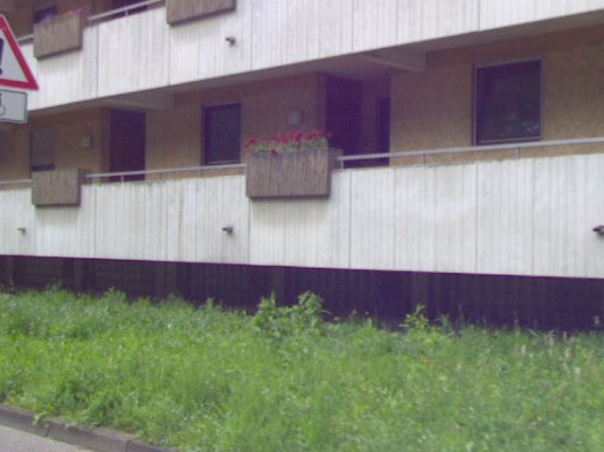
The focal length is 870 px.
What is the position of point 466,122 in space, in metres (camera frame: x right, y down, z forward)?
(2.23, -1.36, 11.67)

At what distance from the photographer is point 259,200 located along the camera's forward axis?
40.4ft

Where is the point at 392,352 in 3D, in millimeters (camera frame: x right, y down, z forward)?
(843, 1132, 7995)

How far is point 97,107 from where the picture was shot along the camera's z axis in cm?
1790

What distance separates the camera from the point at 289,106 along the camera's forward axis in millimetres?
14068

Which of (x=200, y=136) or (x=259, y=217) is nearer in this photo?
(x=259, y=217)

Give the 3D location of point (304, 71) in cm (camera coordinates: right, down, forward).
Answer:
(6, -238, 1379)

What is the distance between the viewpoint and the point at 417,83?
1226cm

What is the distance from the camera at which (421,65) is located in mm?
12132

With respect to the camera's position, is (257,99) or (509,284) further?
(257,99)

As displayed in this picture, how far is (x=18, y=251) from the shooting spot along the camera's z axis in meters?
17.1

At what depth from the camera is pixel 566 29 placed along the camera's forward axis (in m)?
10.7

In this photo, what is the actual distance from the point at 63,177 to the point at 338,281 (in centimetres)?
564

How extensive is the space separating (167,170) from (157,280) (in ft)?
6.57

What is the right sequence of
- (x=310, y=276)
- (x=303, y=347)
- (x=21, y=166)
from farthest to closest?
(x=21, y=166) → (x=310, y=276) → (x=303, y=347)

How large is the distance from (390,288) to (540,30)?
4.17 metres

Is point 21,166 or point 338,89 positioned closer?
point 338,89

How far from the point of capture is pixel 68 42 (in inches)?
621

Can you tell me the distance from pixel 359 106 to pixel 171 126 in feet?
12.4

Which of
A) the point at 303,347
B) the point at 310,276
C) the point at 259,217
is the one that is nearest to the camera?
the point at 303,347

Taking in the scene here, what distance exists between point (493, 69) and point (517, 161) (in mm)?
2673

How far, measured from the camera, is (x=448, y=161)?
1006 cm

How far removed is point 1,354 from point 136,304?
5.40 m
